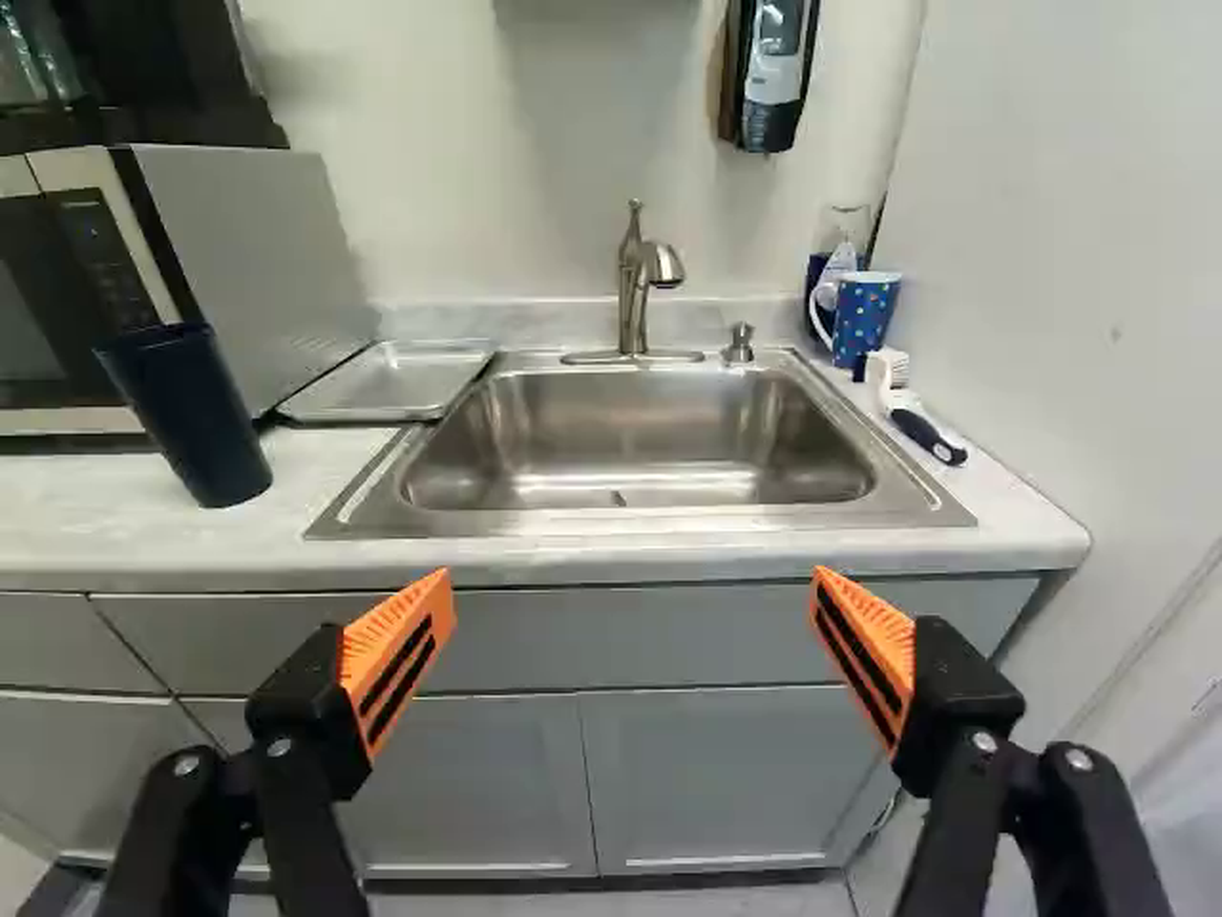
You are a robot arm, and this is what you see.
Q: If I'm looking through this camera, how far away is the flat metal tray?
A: 0.737 m, roughly.
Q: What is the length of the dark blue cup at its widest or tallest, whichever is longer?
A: It's 0.187 m long.
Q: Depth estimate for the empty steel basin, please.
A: About 0.866 m from the camera.
